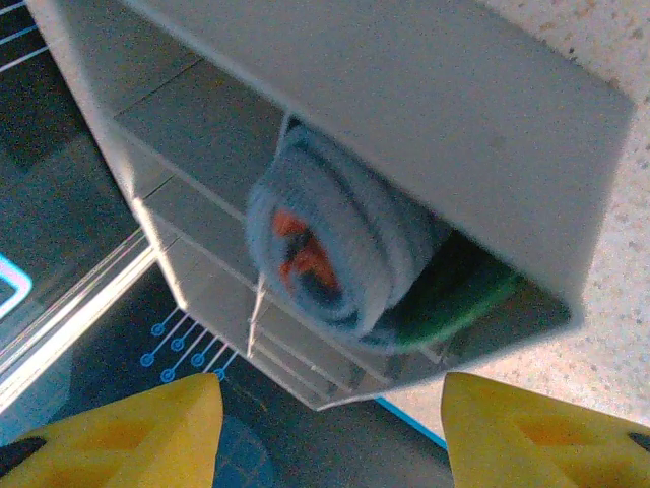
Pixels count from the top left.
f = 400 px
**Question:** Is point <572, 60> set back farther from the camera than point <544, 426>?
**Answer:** Yes

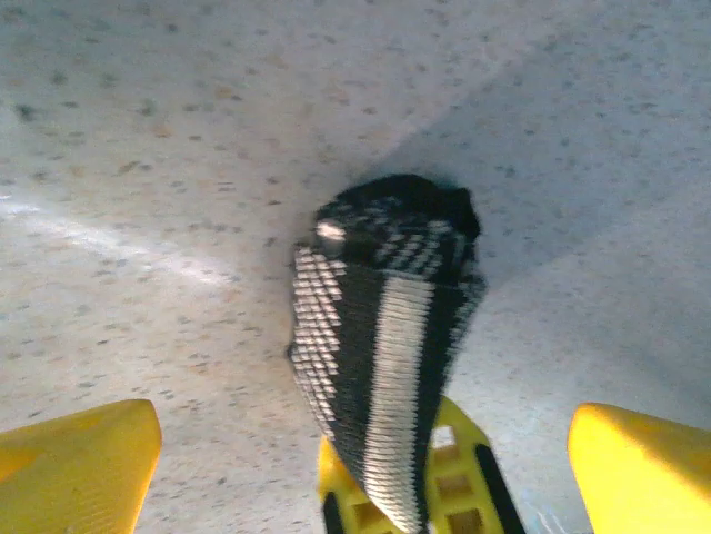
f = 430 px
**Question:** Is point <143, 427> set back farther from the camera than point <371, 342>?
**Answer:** No

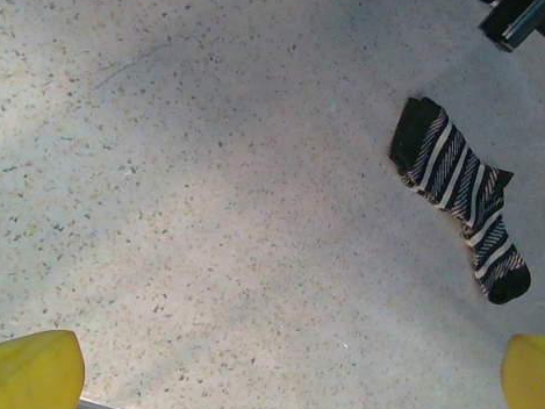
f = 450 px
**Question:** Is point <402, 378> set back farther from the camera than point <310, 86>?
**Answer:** Yes

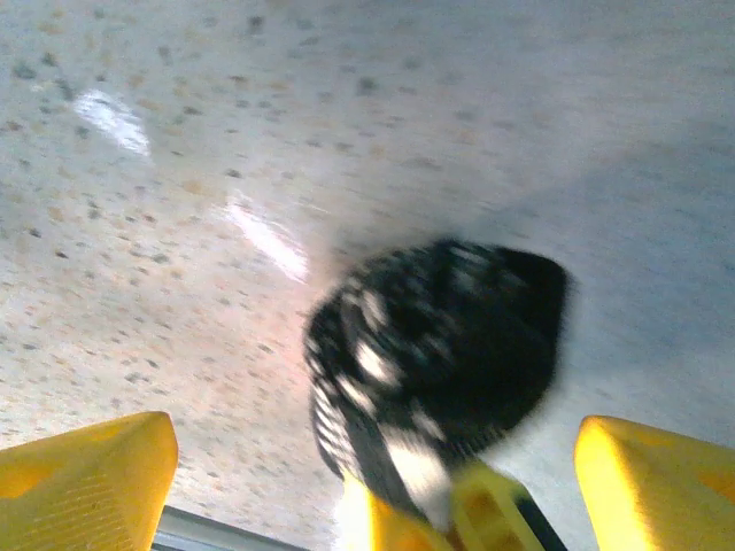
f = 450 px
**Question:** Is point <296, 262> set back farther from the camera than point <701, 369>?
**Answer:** No

